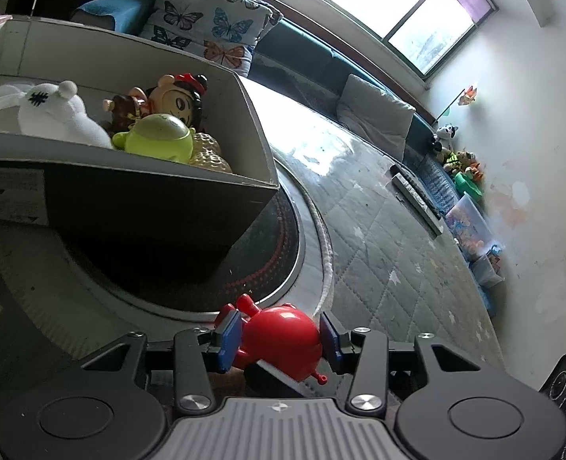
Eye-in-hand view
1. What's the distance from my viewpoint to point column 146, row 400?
Approximately 5.5 cm
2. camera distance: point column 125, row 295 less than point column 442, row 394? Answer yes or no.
No
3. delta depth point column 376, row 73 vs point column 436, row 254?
Approximately 165.6 cm
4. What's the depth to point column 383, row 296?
Approximately 30.8 cm
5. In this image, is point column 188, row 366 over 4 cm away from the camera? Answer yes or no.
Yes
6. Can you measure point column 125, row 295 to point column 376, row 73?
Approximately 256.6 cm
